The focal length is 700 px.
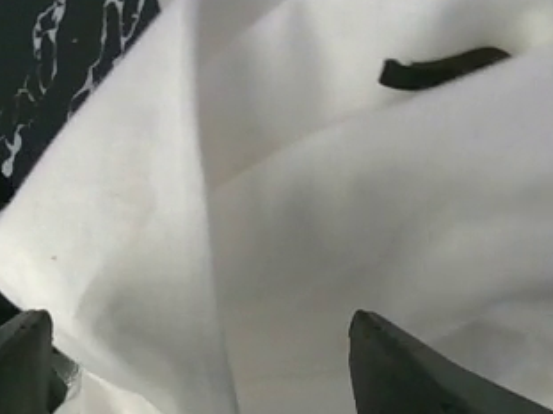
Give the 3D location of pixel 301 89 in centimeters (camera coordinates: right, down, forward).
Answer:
(0.5, -2.4, 14.6)

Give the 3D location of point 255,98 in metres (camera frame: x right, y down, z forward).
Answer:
(-0.005, -0.022, 0.144)

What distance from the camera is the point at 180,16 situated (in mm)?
138

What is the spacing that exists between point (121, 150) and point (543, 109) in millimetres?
80

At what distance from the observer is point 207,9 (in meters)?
0.14

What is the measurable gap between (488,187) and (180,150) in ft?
0.20

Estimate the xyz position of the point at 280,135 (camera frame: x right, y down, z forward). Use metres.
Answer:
(0.000, -0.015, 0.147)

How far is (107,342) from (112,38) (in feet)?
0.73

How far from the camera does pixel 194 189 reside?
4.97 inches

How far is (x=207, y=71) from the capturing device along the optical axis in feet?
0.45

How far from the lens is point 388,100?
14.3 cm

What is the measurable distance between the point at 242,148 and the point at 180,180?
23 mm

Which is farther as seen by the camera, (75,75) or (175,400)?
(75,75)

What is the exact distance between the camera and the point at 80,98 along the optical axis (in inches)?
13.38

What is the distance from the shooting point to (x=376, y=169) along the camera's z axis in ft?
0.47

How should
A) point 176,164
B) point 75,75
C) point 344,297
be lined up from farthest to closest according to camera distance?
point 75,75
point 344,297
point 176,164

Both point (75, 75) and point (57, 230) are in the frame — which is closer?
point (57, 230)

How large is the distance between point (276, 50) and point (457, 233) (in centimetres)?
5.2

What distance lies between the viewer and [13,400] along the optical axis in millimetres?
114

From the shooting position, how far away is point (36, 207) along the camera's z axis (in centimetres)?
13.3

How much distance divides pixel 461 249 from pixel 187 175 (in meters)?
0.06

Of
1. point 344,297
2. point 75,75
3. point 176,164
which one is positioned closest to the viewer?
point 176,164

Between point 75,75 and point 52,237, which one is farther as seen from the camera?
point 75,75
